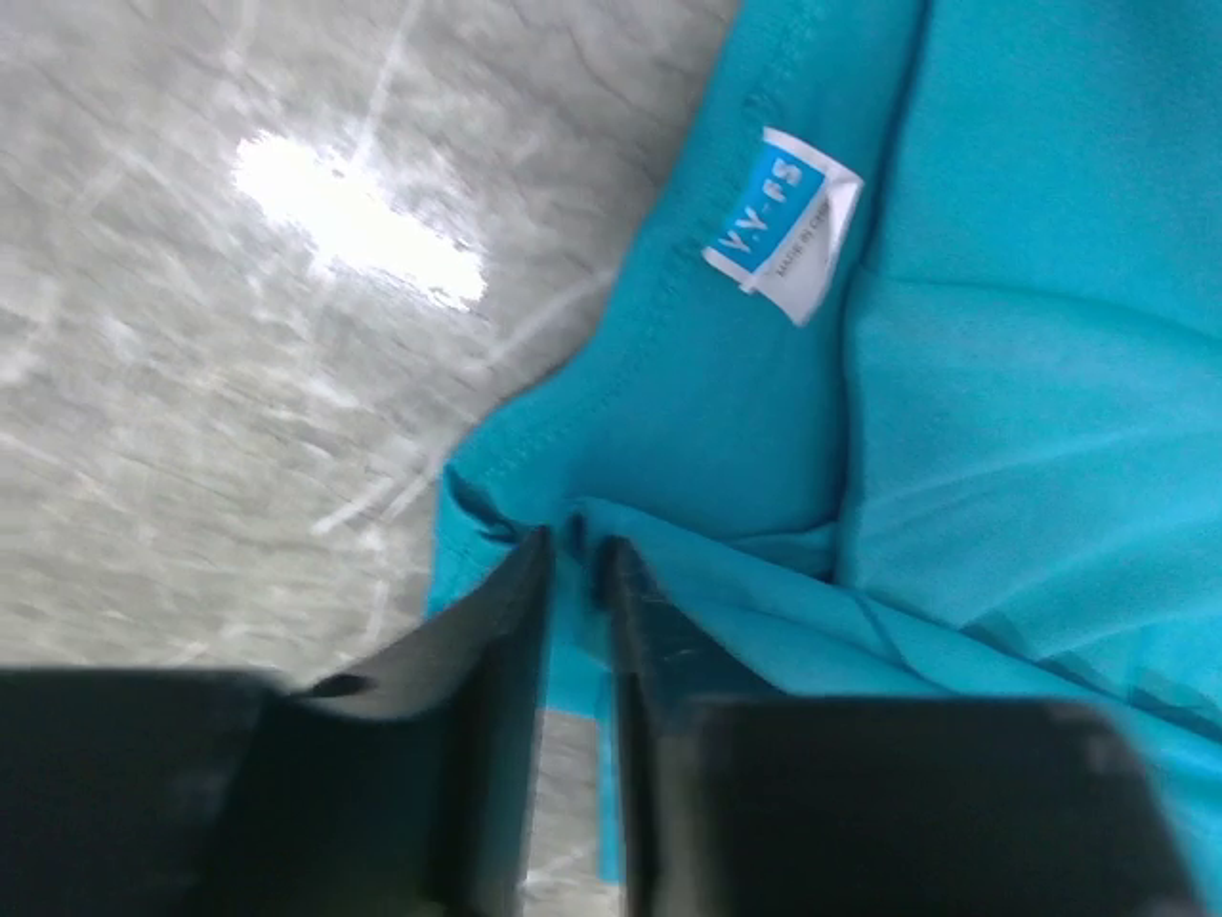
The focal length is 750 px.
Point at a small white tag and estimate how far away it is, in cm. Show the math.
Position in the image: (778, 243)
Edge pixels: (754, 291), (824, 155)
Span in pixels = sqrt((824 - 754)^2 + (291 - 155)^2) = 153 px
Actual span ≈ 2.5 cm
Distance = focal length * actual span / span in pixels = 750 * 2.5 / 153 = 12.3 cm
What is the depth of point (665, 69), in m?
0.123
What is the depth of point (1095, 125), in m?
0.123
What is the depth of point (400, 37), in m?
0.120
